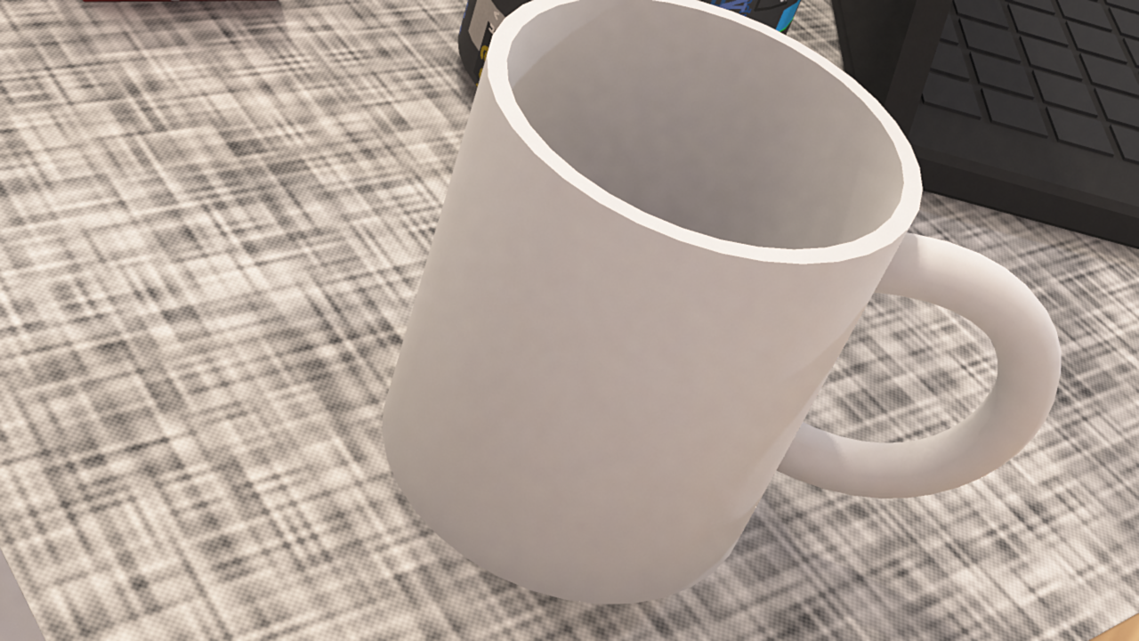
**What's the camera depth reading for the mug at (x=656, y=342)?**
215 millimetres.

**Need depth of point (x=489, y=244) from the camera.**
223 millimetres.

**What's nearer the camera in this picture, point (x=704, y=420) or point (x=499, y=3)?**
Point (x=704, y=420).

